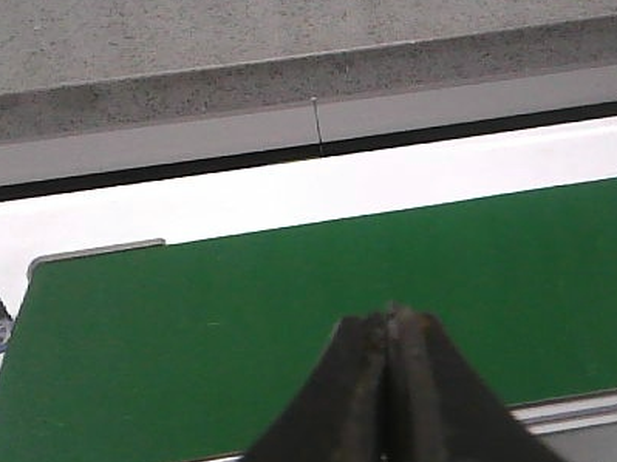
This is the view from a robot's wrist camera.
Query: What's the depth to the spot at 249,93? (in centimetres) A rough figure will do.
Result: I'd estimate 58 cm.
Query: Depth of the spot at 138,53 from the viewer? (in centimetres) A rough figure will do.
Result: 60 cm from the camera.
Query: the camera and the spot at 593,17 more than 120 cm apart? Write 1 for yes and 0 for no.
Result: 0
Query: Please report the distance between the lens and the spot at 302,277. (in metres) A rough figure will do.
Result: 0.42 m from the camera.
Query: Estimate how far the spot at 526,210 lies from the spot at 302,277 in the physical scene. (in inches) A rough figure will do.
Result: They're about 5 in apart.
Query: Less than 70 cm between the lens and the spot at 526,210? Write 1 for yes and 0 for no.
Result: 1
